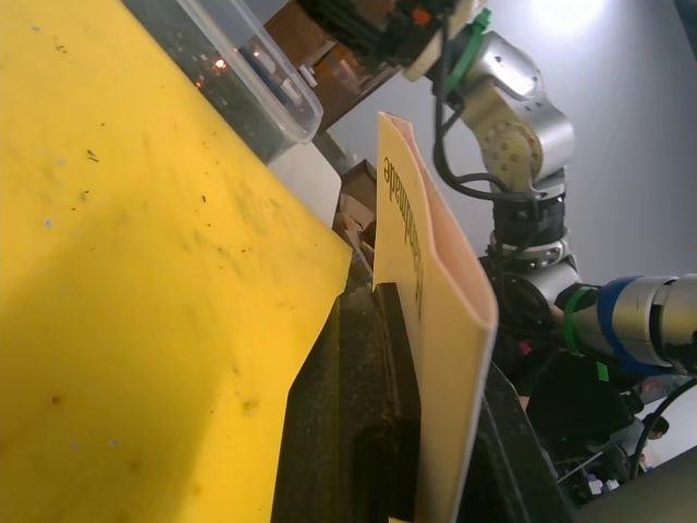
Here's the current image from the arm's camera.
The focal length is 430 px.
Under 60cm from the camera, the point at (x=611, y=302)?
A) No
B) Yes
B)
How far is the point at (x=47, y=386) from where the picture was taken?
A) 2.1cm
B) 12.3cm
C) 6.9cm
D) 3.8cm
B)
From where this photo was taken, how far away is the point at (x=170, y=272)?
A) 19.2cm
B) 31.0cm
A)
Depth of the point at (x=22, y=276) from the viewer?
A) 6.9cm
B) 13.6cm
B)
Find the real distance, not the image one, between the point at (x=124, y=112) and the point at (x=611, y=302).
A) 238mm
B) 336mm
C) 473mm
B)
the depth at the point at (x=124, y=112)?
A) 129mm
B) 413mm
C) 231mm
C)
